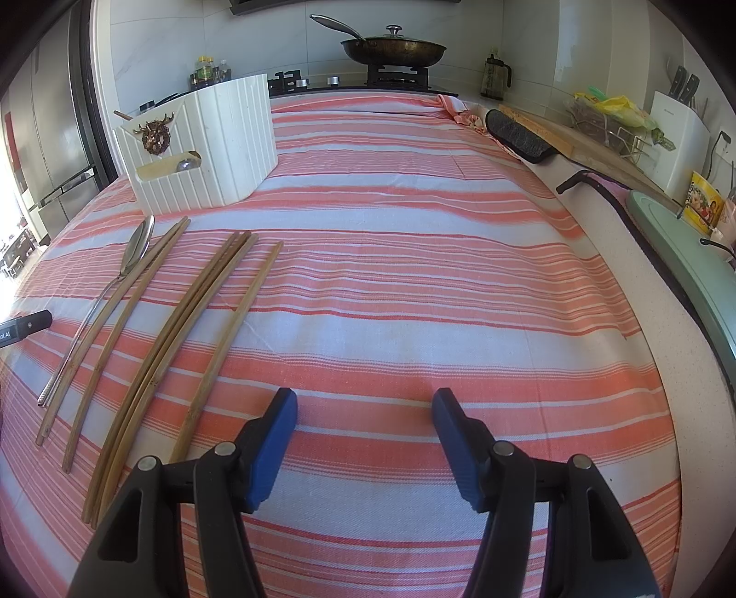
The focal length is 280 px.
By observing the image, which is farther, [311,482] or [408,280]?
[408,280]

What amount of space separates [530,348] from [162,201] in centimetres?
35.3

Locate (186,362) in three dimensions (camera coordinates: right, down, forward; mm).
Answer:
(-96, 24, 132)

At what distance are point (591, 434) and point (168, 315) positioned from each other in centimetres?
25.7

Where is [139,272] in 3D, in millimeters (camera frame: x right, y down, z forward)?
(-188, -39, 180)

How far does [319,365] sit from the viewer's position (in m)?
0.133

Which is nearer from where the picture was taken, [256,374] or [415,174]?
[256,374]

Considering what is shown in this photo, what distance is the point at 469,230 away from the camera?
20.0 cm

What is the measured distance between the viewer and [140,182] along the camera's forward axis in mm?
208

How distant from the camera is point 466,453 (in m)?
0.074

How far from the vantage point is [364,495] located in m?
0.095

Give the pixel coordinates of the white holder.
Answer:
(203,152)

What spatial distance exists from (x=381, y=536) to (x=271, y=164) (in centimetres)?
34.6

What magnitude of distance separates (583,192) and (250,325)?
11.57 inches

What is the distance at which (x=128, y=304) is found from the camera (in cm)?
15.5

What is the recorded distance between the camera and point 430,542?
0.081 m

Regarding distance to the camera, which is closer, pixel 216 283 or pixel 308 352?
pixel 308 352

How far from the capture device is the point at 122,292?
0.165 metres
